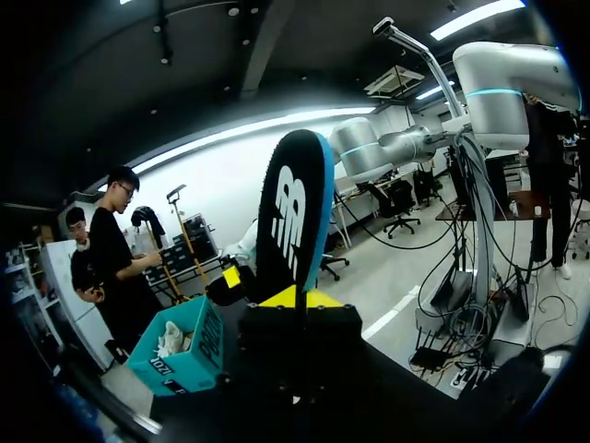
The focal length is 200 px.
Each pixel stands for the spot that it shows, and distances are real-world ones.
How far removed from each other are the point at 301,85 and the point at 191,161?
9.347ft

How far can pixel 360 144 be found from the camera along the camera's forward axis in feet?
1.554

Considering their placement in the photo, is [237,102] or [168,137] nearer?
[168,137]

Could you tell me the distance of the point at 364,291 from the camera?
73.32 inches

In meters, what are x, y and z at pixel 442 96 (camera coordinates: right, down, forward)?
(4.715, -3.964, 4.092)

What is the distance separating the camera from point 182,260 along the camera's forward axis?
2661mm

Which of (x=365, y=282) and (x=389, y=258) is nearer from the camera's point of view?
(x=365, y=282)

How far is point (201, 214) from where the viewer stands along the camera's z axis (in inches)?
113.50

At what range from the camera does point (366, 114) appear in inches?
182.13

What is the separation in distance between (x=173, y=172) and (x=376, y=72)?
17.118ft

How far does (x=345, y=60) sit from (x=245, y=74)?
2300mm

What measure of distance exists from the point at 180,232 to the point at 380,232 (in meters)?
3.611

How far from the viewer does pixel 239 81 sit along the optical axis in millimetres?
2653

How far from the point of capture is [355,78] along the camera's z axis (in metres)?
3.981

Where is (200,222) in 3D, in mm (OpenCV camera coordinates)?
(-1555, 85, 2793)

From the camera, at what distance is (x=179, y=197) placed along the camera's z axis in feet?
7.569

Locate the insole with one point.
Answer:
[295, 212]

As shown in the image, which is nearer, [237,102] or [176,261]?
[176,261]
